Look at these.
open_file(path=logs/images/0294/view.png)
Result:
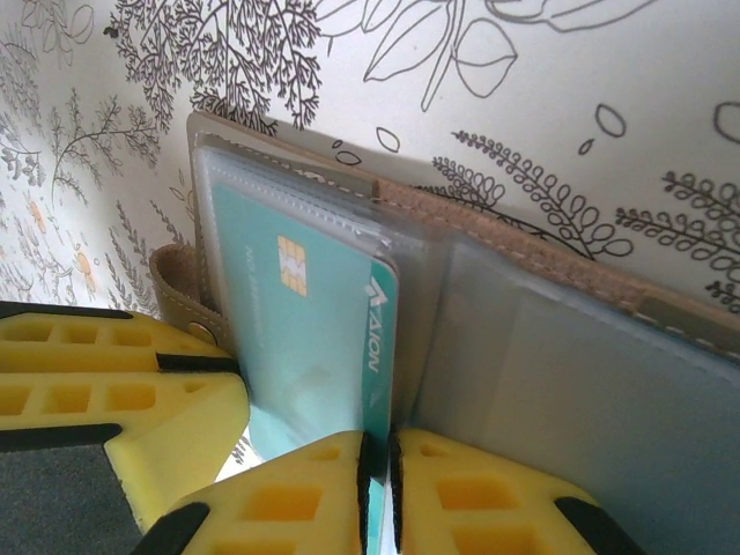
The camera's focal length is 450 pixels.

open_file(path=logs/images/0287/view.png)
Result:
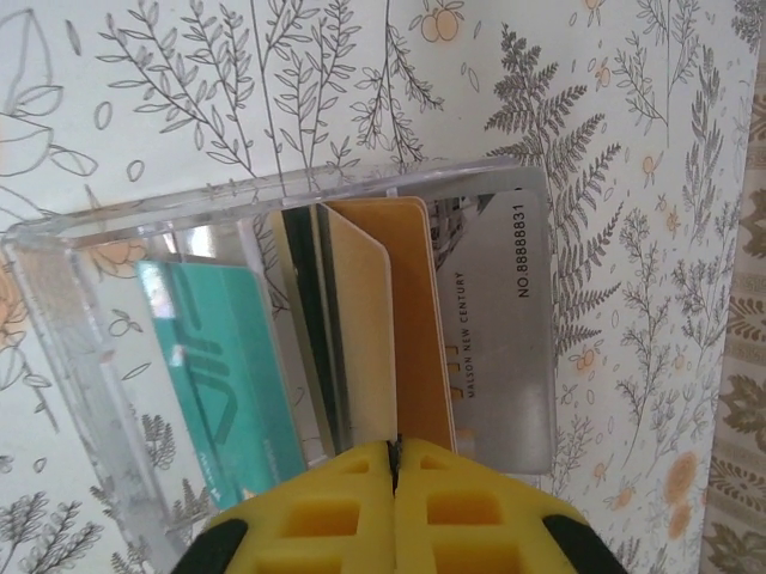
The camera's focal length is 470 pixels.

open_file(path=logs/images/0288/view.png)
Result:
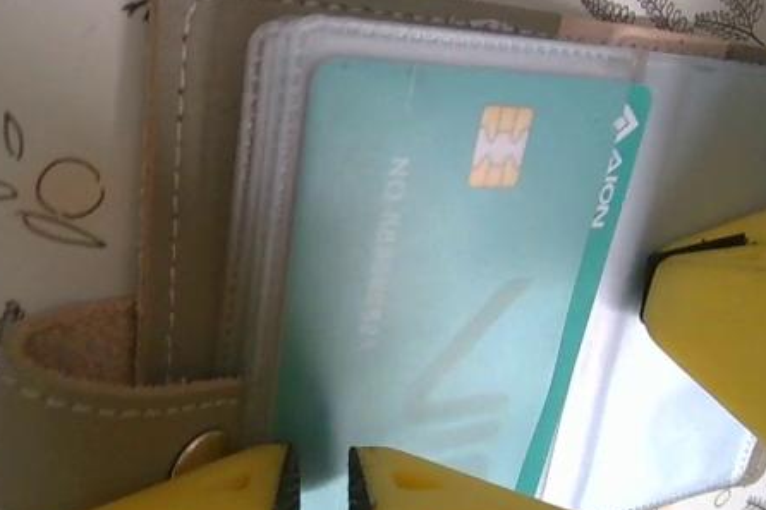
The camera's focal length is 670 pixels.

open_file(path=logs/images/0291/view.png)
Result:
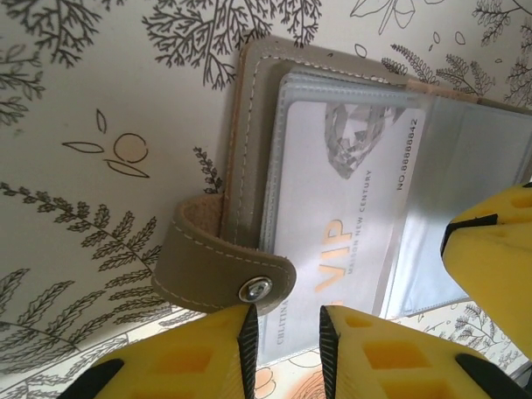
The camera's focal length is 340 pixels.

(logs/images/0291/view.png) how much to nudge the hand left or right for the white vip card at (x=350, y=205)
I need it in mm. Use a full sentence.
The lateral move that lines the hand up with the white vip card at (x=350, y=205) is 21 mm right.

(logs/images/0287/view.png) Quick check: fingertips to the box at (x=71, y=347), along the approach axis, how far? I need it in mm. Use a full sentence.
The forward distance from the fingertips along the gripper's pointing direction to the box at (x=71, y=347) is 42 mm.

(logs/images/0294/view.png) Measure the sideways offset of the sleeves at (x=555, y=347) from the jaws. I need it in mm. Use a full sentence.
Laterally, the sleeves at (x=555, y=347) lie away from the gripper tips by 24 mm right.

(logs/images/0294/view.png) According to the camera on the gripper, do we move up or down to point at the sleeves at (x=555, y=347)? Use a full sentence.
The gripper, to aim squarely at the sleeves at (x=555, y=347), must move in the image up.

